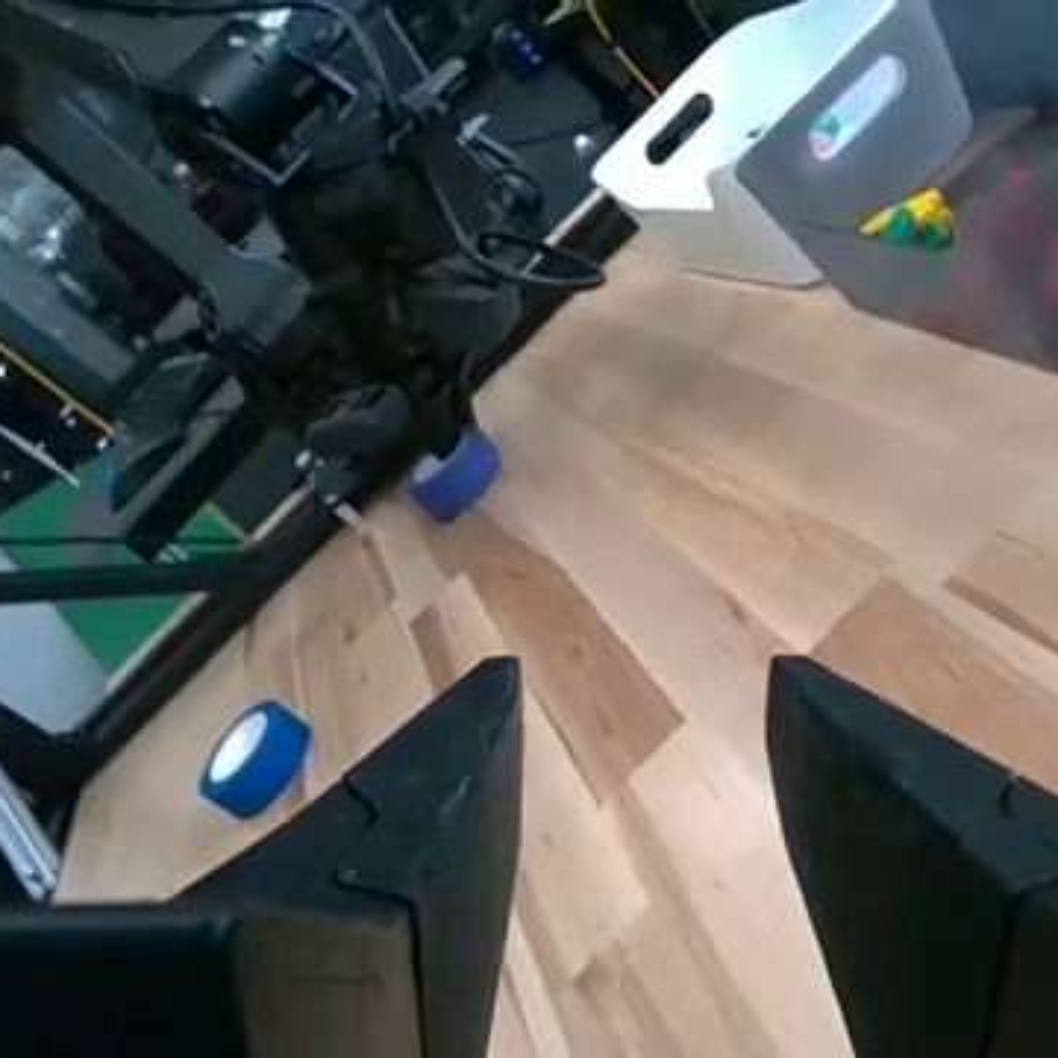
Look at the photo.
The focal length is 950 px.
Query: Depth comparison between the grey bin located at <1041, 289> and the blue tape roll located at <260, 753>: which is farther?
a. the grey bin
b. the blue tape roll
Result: b. the blue tape roll
